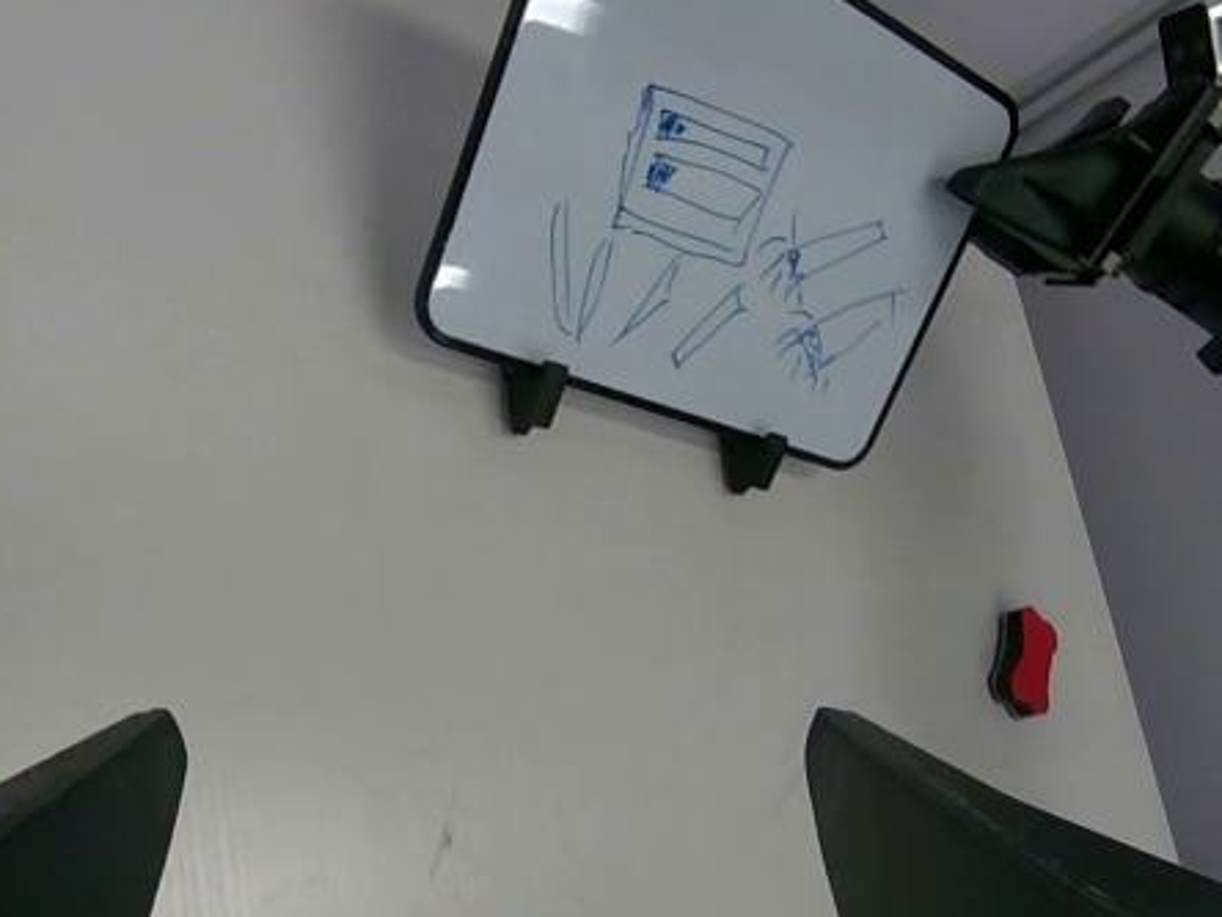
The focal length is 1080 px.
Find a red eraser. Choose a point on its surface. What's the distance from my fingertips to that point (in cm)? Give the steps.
Where the fingertips would meet: at (488, 731), depth ≈ 14.9 cm
Red eraser: at (1025, 631), depth ≈ 70.3 cm
Ahead = object depth − fingertip depth = 70.3 − 14.9 = 55.4 cm
Right of the fingertips ≈ 34.5 cm
Down from the fingertips ≈ 0.0 cm
Straight-line distance = √(ahead² + right² + down²) = √(55.4² + 34.5² + 0.0²) = 65.3 cm
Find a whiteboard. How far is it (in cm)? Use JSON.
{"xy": [700, 210], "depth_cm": 50.4}
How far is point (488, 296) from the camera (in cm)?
48.0
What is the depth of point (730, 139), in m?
0.494
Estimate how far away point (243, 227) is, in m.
0.465
